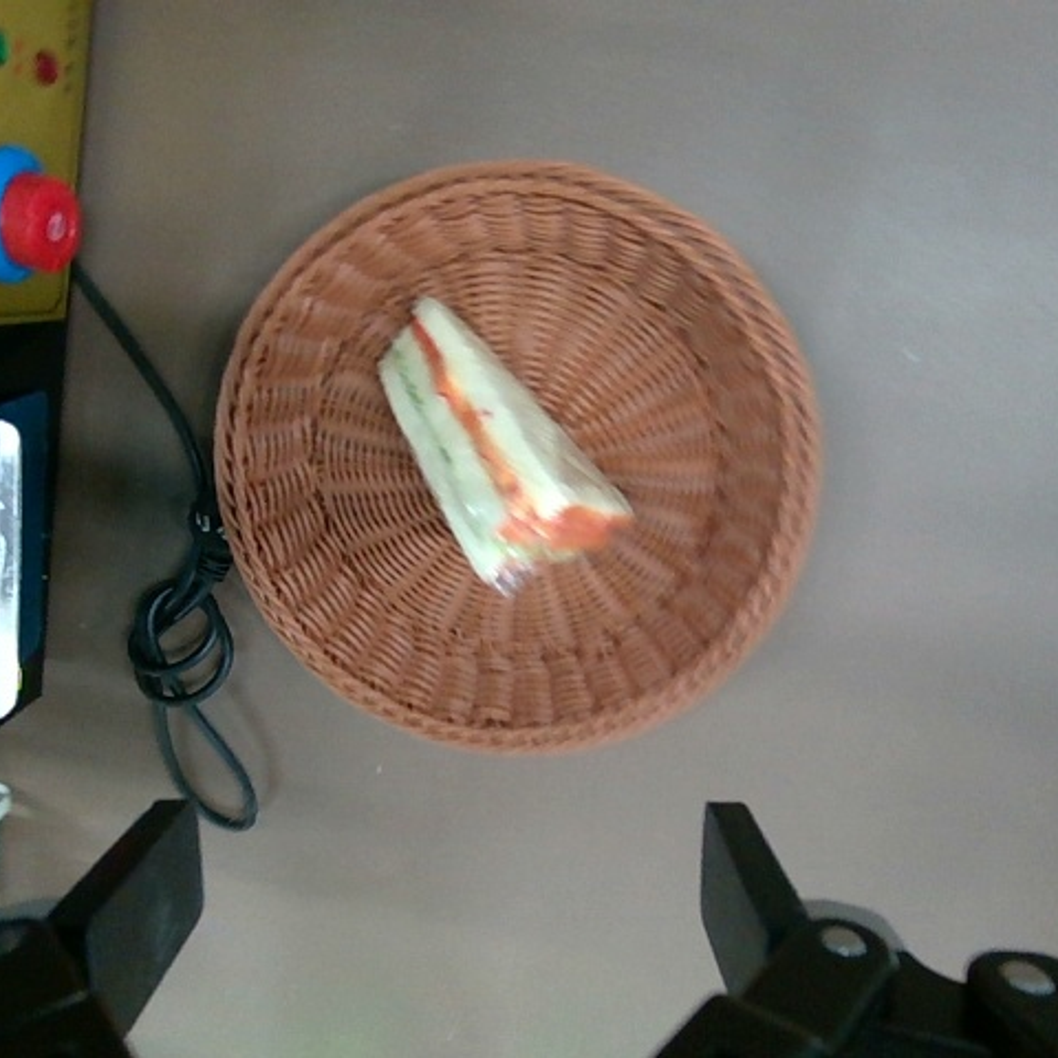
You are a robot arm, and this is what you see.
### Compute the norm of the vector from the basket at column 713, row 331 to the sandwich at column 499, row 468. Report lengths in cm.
13.6 cm

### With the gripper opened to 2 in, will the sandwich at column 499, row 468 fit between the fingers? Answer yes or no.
no

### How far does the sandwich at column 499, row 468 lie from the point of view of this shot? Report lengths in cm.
35.4 cm

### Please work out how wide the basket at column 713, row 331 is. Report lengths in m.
0.291 m

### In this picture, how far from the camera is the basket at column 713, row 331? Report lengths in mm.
411 mm

